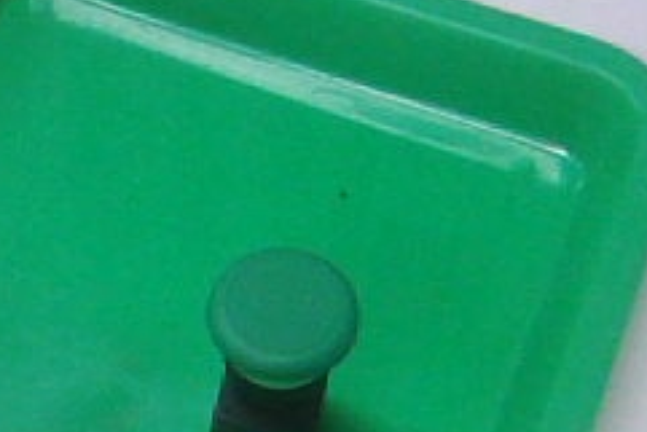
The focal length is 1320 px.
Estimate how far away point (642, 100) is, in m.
0.416
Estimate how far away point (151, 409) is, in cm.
40.1
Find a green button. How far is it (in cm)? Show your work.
Position in the image: (280, 312)
Opposite edges: (233, 266), (332, 365)
Span in the image = sqrt((332 - 233)**2 + (365 - 266)**2) = 140 px
Physical span ~ 3.6 cm
Depth = focal length * physical span / span in the image = 1320 * 3.6 / 140 = 33.9 cm
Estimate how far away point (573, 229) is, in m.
0.424
